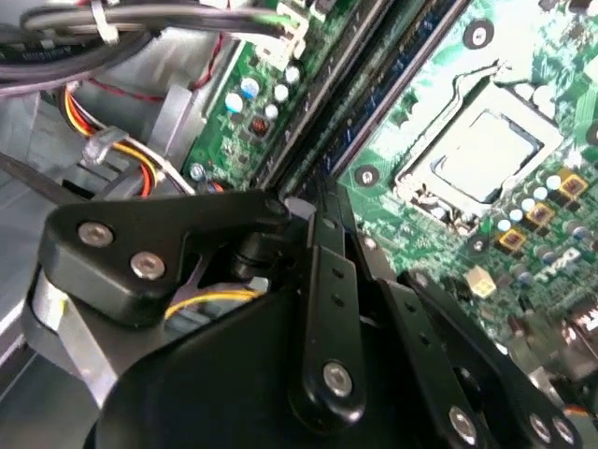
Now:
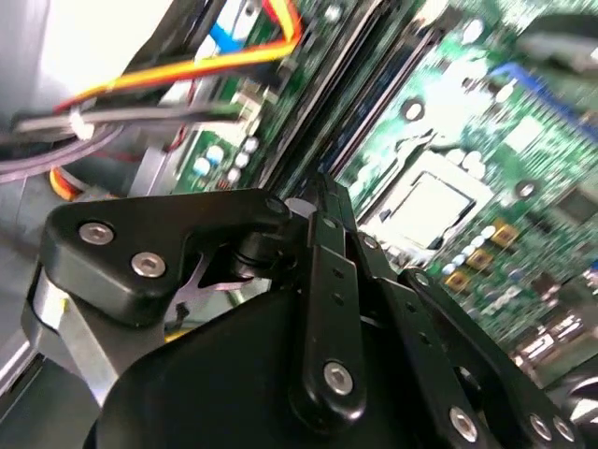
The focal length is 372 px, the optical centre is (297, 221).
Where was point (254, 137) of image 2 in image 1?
[297, 63]
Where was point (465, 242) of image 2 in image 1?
[525, 195]
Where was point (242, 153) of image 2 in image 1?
[282, 85]
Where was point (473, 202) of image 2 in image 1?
[539, 147]
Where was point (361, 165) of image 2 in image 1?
[413, 101]
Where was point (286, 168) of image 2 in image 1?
[329, 105]
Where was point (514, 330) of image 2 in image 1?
[568, 298]
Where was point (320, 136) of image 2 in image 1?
[369, 67]
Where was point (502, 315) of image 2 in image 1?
[557, 281]
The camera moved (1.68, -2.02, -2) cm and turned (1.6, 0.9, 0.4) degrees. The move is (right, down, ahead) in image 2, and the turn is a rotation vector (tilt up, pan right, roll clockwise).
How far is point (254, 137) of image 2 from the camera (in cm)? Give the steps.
Match in image 1: (297, 63)
Lens distortion: small
With the camera's turn undone = (297, 63) rotated by (-1.6, -0.9, -0.4) degrees = (290, 75)
Parallax in y = 75 - 137 = -62 px
Pixels from centre = 75 - 221 = -146 px
Depth = (focal length × move down - pixels from centre × move ahead) / parallax = (372 × (-2.02) - (-146) × (-2)) / (-62) = (-751.44 - 292) / (-62) = -1043.44 / (-62) = 16.8 cm
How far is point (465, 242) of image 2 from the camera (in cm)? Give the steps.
Match in image 1: (525, 195)
Lens distortion: small
With the camera's turn undone = (525, 195) rotated by (-1.6, -0.9, -0.4) degrees = (517, 204)
Parallax in x = 517 - 465 = 52 px
Pixels from centre = 517 - 297 = 220 px
Depth = (focal length × move right - pixels from centre × move ahead) / parallax = (372 × 1.68 - 220 × (-2)) / 52 = (624.96 - (-440)) / 52 = 1064.96 / 52 = 20.5 cm
